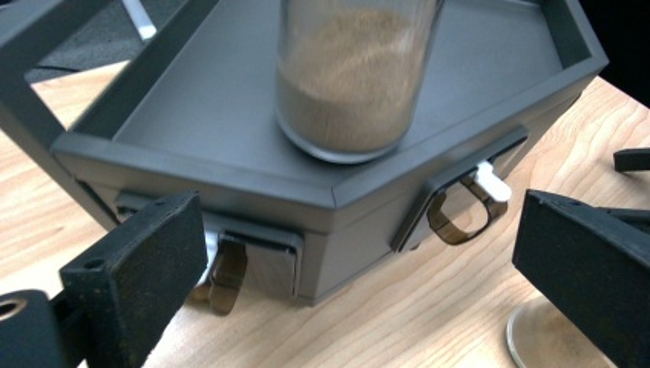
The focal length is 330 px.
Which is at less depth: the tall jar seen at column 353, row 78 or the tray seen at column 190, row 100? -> the tall jar
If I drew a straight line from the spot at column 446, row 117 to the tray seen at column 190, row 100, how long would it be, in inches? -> 5.8 inches
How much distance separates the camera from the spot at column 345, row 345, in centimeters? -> 22.0 centimeters
